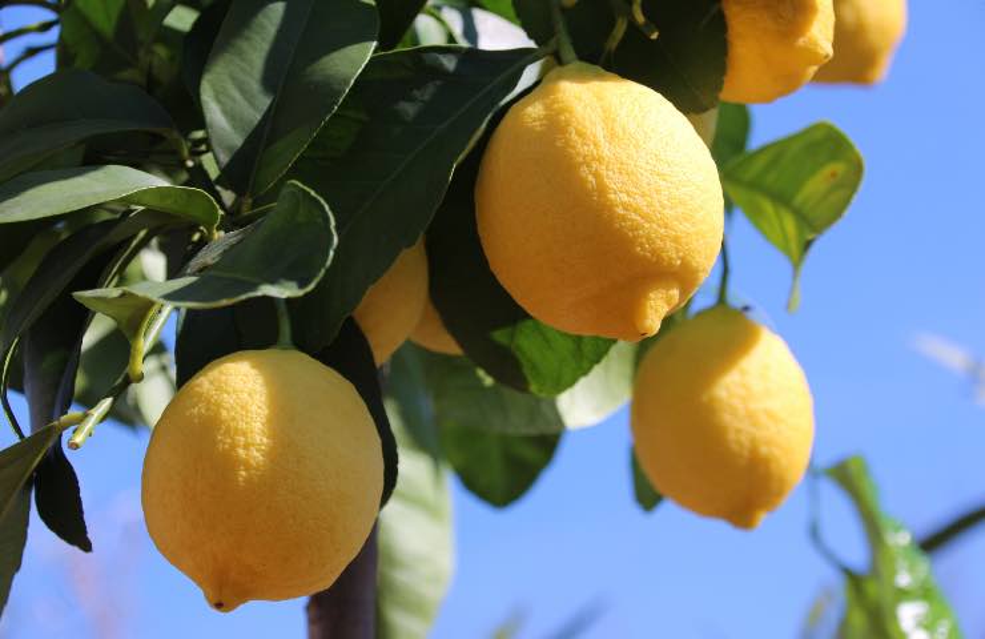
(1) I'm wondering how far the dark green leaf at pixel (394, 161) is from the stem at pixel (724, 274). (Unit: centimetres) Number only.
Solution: 19.8
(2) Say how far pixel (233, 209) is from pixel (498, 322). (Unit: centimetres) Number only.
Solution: 9.9
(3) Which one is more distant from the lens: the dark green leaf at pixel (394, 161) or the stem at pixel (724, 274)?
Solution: stem
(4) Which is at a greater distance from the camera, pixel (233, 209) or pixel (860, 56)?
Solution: pixel (860, 56)
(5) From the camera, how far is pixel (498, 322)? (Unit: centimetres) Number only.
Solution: 66.6
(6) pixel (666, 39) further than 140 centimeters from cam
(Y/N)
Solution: N
